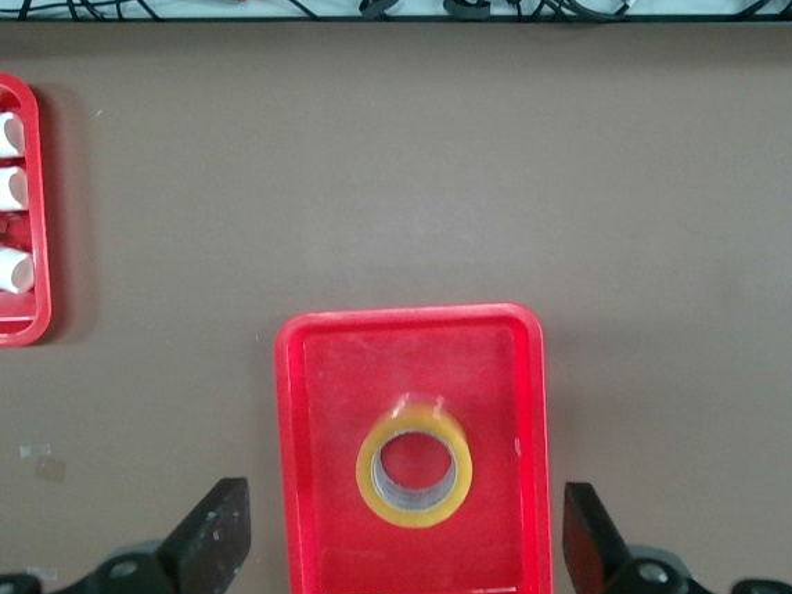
1. Along the line the hand is pointing, how far ahead of the fingertips does the tape at pixel column 405, row 506 lie, in meters? Round it. Digits only.
0.34
2. how much do i slide the jaws over and up or down so they're lined up on the tape at pixel column 405, row 506
Use meters. Round it. Digits only. Use signs: + is right and down.
(-0.03, 0.18)
